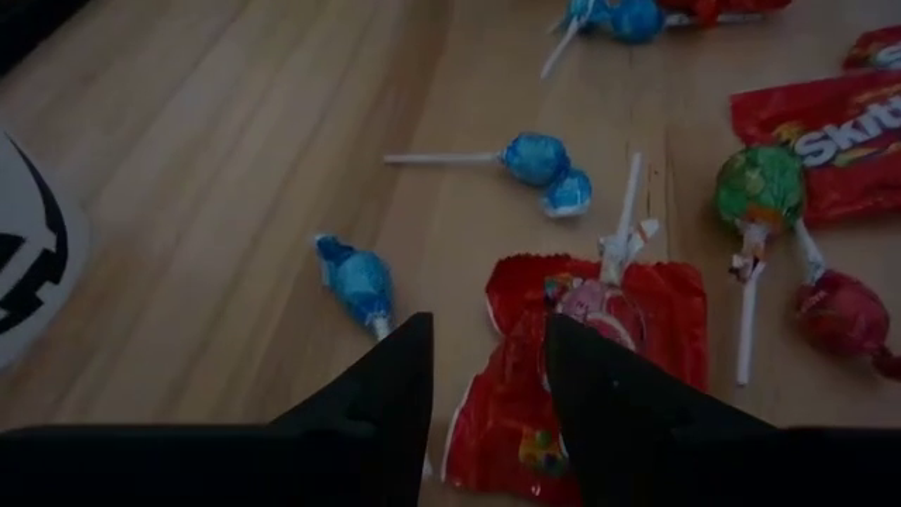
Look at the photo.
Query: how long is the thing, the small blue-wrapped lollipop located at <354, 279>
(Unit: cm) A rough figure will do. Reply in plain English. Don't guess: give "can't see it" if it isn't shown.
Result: around 4 centimetres
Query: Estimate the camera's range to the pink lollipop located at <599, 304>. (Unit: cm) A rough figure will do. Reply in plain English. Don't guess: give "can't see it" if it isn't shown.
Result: That's 13 centimetres.
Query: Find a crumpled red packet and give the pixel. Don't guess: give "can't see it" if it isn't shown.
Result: <510, 387>
